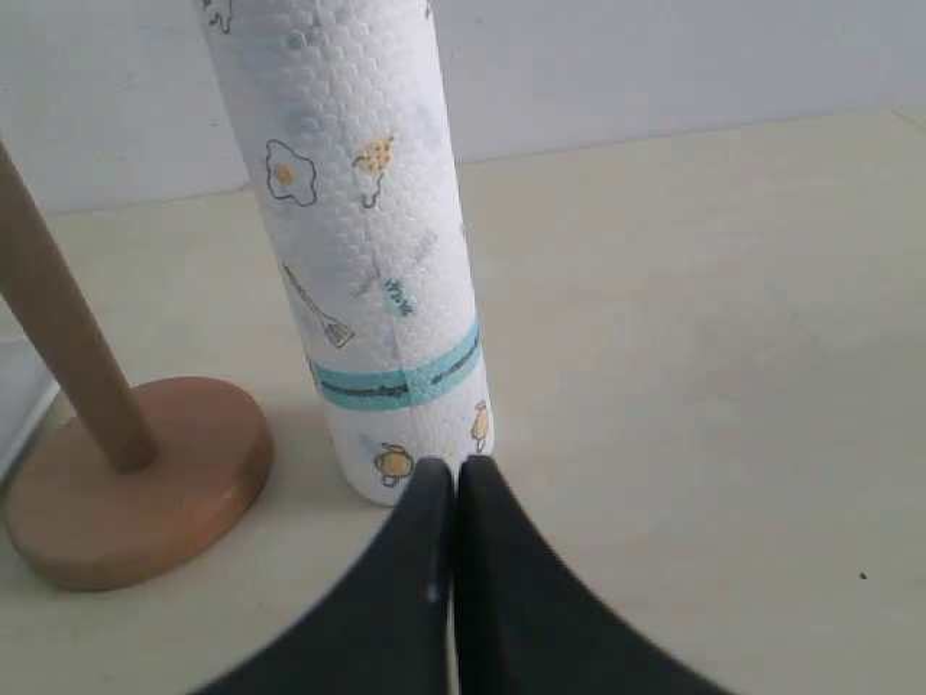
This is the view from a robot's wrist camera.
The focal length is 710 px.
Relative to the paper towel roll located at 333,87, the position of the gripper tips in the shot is lower.
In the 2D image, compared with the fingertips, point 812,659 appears lower.
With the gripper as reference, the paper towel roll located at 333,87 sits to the left.
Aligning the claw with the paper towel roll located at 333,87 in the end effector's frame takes 1.6 in left and 2.4 in up.
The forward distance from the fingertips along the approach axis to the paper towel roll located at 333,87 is 5.8 in.
